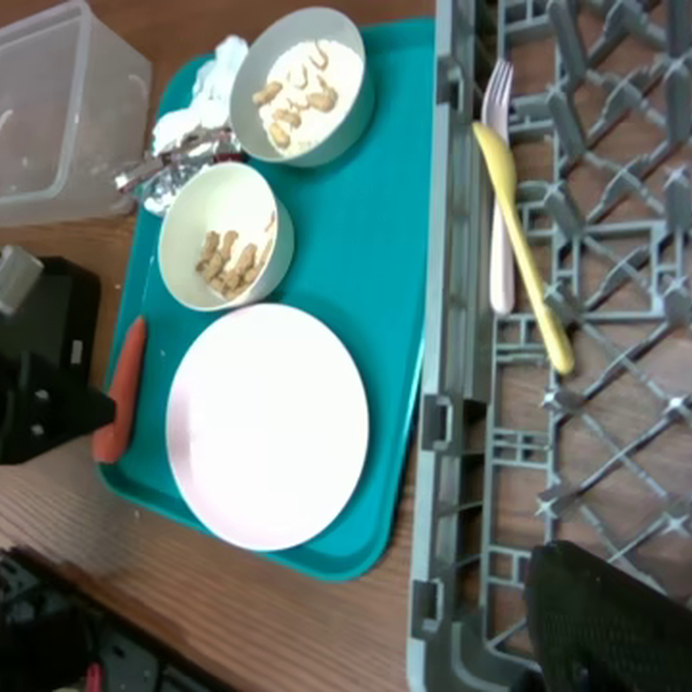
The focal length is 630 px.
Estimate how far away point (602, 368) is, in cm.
36.2
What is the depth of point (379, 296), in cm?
45.9
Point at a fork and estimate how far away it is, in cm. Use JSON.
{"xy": [494, 106], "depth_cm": 39.0}
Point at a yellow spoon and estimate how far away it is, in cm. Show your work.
Location: (500, 162)
Edges: (487, 127), (567, 372)
Apparent span = sqrt((567 - 487)^2 + (372 - 127)^2) = 258 px
True span ≈ 14.9 cm
Depth = focal length * true span / apparent span = 630 * 14.9 / 258 = 36.4 cm
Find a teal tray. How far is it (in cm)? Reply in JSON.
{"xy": [354, 200], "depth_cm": 48.2}
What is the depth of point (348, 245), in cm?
47.8
